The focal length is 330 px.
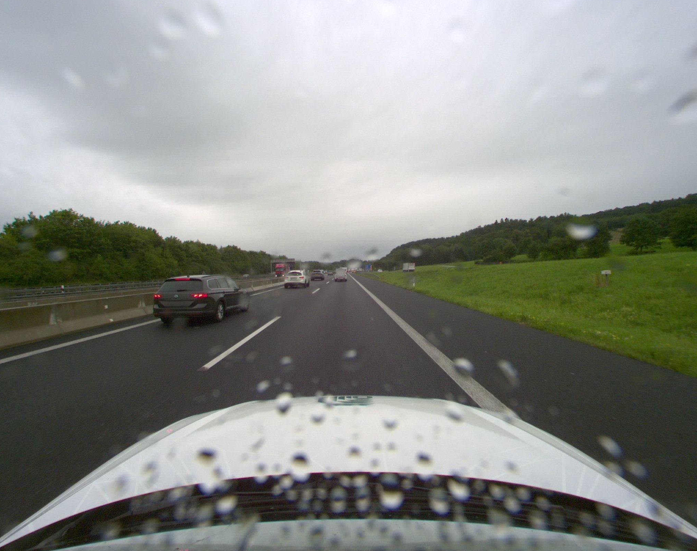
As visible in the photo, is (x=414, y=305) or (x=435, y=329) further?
(x=414, y=305)

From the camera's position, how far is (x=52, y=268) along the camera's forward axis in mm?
51525

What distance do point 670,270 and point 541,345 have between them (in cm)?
1105

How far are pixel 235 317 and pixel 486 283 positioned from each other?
56.9ft

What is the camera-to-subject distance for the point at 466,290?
22674mm

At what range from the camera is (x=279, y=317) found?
11.1 meters

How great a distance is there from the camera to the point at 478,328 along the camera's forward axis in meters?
8.77

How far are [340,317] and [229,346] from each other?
475 cm

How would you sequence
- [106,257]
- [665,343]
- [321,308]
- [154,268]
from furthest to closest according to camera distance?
[154,268] → [106,257] → [321,308] → [665,343]

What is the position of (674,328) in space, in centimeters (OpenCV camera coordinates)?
(780, 123, 822)

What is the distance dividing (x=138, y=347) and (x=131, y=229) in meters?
83.7

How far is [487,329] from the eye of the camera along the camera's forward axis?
336 inches

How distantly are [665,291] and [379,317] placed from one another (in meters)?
8.95

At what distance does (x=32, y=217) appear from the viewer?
63.3m

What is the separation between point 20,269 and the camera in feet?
153

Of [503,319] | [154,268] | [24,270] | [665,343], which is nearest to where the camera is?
[665,343]

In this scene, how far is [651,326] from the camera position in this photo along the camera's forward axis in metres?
8.63

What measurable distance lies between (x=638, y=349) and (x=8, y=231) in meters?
85.4

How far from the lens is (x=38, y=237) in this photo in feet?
179

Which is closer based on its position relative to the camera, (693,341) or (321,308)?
(693,341)

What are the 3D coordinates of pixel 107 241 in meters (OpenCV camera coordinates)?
(-47.66, -6.56, 64.63)

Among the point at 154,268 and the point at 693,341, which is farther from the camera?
the point at 154,268

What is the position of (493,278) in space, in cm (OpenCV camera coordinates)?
(1005, 18, 2337)
